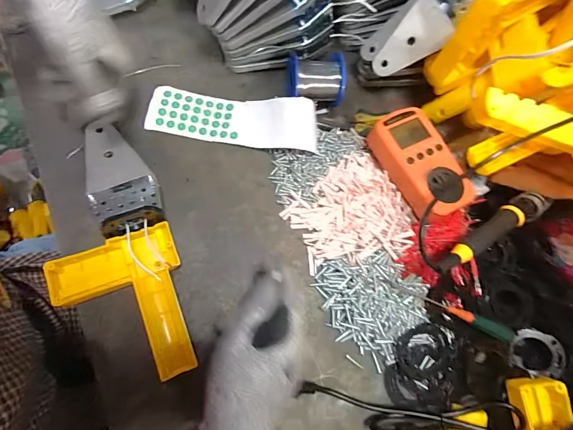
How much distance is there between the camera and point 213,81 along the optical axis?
42.7 centimetres

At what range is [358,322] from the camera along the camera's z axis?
1.158 feet

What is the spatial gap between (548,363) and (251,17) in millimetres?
494

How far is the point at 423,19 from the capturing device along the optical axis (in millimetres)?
373

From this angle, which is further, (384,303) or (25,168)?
(25,168)

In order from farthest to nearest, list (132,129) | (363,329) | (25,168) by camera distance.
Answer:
(25,168) > (132,129) > (363,329)

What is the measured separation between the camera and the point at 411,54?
39.2 cm

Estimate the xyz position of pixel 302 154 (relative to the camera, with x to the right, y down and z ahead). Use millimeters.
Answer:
(20, -74, 406)

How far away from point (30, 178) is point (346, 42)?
1148 millimetres

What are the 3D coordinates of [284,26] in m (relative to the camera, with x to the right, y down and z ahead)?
(-0.003, -0.218, 0.380)

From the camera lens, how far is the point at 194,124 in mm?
403

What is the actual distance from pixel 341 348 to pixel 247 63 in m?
0.362

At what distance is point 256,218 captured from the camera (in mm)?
386

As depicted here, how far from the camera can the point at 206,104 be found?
1.361 feet

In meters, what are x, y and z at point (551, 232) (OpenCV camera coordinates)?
(0.307, 0.020, 0.381)

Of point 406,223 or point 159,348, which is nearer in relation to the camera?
point 159,348

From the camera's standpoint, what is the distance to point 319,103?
1.405 ft

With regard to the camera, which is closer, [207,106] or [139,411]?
[139,411]

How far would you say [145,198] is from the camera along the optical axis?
0.344m

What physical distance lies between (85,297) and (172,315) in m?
0.088

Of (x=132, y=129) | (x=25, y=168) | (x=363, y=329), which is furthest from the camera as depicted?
(x=25, y=168)

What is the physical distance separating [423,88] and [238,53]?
26.1 centimetres

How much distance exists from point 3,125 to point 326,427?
143.1 cm
